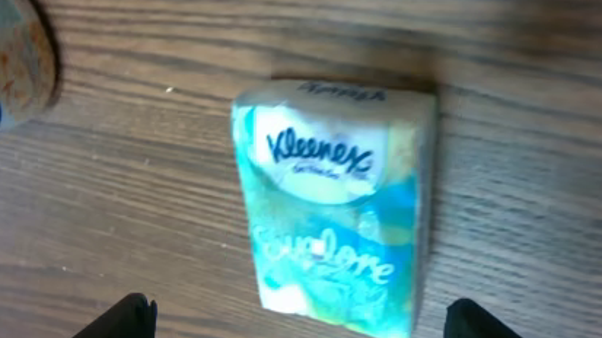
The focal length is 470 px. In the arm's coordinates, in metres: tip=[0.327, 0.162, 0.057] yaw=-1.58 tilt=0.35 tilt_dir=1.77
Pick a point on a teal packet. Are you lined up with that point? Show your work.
Teal packet: at (333, 137)
Going straight down, the gripper lands at: (360, 216)
Error right in the image ≈ -0.009 m
Error up in the image ≈ 0.021 m
Image right, in the arm's axes = (cos(yaw), sin(yaw)) = (cos(-1.58), sin(-1.58)) = (-0.009, -1.000)
Image up, in the arm's axes = (-sin(yaw), cos(yaw)) = (1.000, -0.009)
Move = error right × image right + error up × image up = -0.009 × (-0.009, -1.000) + 0.021 × (1.000, -0.009) = (0.021, 0.009) m
Target = tip + move = (0.327, 0.162) + (0.021, 0.009) = (0.348, 0.171) m
Distance to move = √(0.021² + 0.009²) = 0.023 m
Lined up (within 0.02 m)? 0.023 ≥ 0.02, so no
